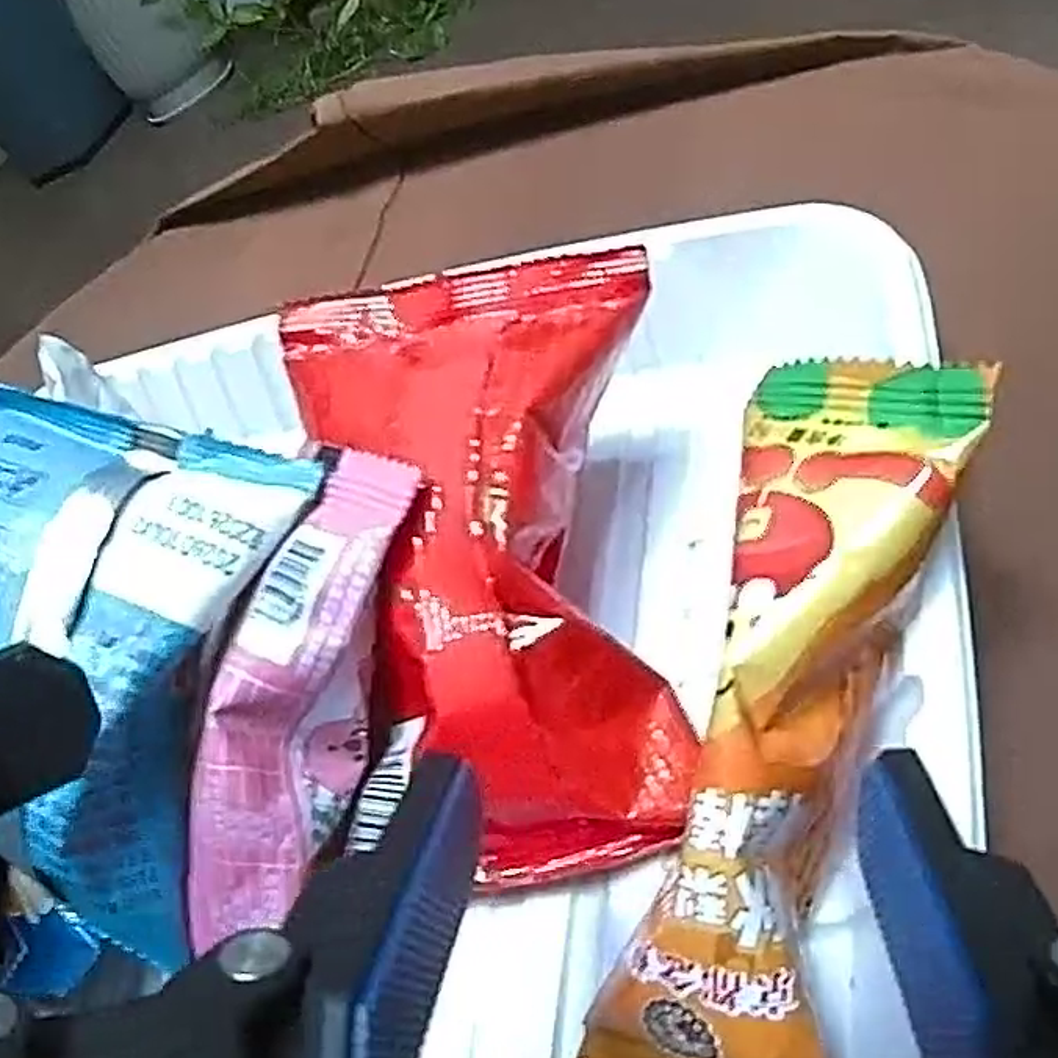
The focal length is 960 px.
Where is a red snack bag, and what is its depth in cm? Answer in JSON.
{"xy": [459, 373], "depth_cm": 14.3}
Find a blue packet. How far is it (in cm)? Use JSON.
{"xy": [111, 542], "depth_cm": 12.2}
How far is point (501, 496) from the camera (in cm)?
13.4
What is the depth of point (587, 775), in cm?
13.3
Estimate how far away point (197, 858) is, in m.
0.122
